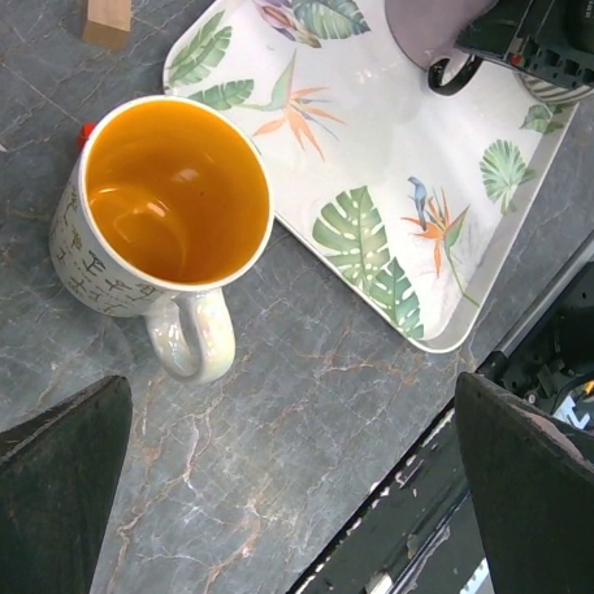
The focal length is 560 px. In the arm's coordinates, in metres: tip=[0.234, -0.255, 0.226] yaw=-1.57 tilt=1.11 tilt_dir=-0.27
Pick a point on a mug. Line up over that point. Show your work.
Mug: pixel (164, 215)
Going straight down, the gripper lands at: (121, 395)
Gap right in the picture ≈ 0.018 m
Gap up in the picture ≈ 0.111 m
Picture right, in the arm's axes = (cos(yaw), sin(yaw)) = (cos(-1.57), sin(-1.57)) = (0.001, -1.000)
Picture up, in the arm's axes = (-sin(yaw), cos(yaw)) = (1.000, 0.001)
Move = gap right · picture right + gap up · picture up = 0.018 · (0.001, -1.000) + 0.111 · (1.000, 0.001) = (0.111, -0.018) m
Goal = tip + move = (0.234, -0.255) + (0.111, -0.018) = (0.345, -0.273) m
Distance to move = √(0.111² + (-0.018)²) = 0.112 m
Lined up to begin with (within 0.02 m)? 0.112 ≥ 0.02, so no
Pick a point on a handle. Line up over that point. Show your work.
Handle: pixel (198, 364)
Going straight down, the gripper lands at: (121, 395)
Gap right in the picture ≈ 0.016 m
Gap up in the picture ≈ 0.013 m
Picture right, in the arm's axes = (cos(yaw), sin(yaw)) = (cos(-1.57), sin(-1.57)) = (0.001, -1.000)
Picture up, in the arm's axes = (-sin(yaw), cos(yaw)) = (1.000, 0.001)
Move = gap right · picture right + gap up · picture up = 0.016 · (0.001, -1.000) + 0.013 · (1.000, 0.001) = (0.013, -0.016) m
Goal = tip + move = (0.234, -0.255) + (0.013, -0.016) = (0.247, -0.271) m
Distance to move = √(0.013² + (-0.016)²) = 0.021 m
Lined up to begin with (within 0.02 m)? 0.021 ≥ 0.02, so no
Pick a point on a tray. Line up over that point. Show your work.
Tray: pixel (408, 168)
Going straight down, the gripper lands at: (121, 395)
Gap right in the picture ≈ 0.219 m
Gap up in the picture ≈ 0.185 m
Picture right, in the arm's axes = (cos(yaw), sin(yaw)) = (cos(-1.57), sin(-1.57)) = (0.001, -1.000)
Picture up, in the arm's axes = (-sin(yaw), cos(yaw)) = (1.000, 0.001)
Move = gap right · picture right + gap up · picture up = 0.219 · (0.001, -1.000) + 0.185 · (1.000, 0.001) = (0.185, -0.219) m
Goal = tip + move = (0.234, -0.255) + (0.185, -0.219) = (0.419, -0.474) m
Distance to move = √(0.185² + (-0.219)²) = 0.287 m
Lined up to begin with (within 0.02 m)? 0.287 ≥ 0.02, so no
